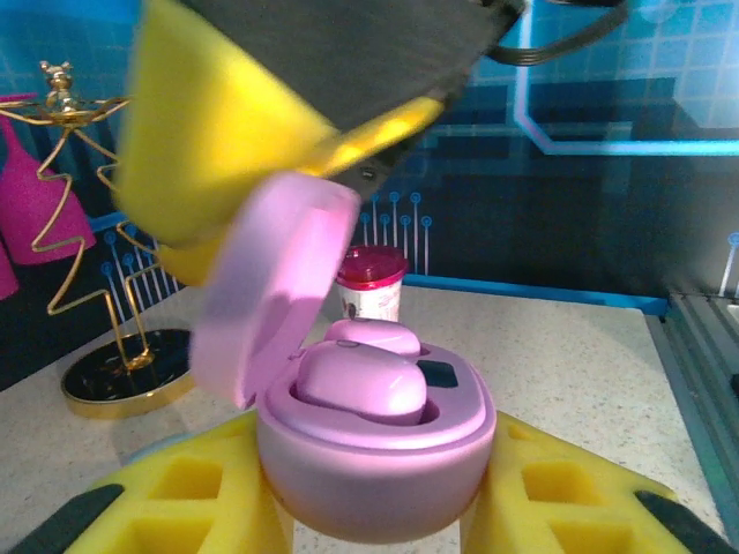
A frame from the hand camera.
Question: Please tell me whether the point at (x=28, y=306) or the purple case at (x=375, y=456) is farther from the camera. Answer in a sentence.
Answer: Of the point at (x=28, y=306) and the purple case at (x=375, y=456), the one sitting further away is the point at (x=28, y=306).

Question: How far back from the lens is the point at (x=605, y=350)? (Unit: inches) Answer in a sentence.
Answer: The z-distance from the camera to the point at (x=605, y=350) is 20.6 in.

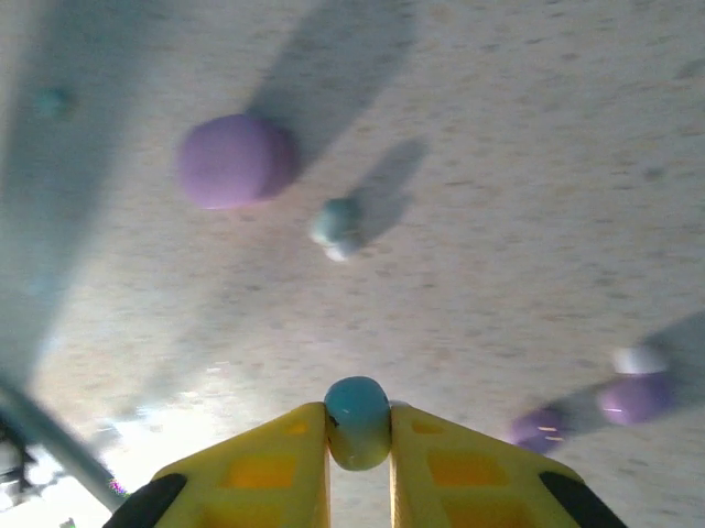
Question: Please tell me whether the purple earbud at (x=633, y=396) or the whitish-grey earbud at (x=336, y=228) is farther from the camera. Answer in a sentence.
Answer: Of the purple earbud at (x=633, y=396) and the whitish-grey earbud at (x=336, y=228), the one sitting further away is the whitish-grey earbud.

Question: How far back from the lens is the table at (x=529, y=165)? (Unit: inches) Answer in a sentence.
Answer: The z-distance from the camera to the table at (x=529, y=165) is 6.1 in.

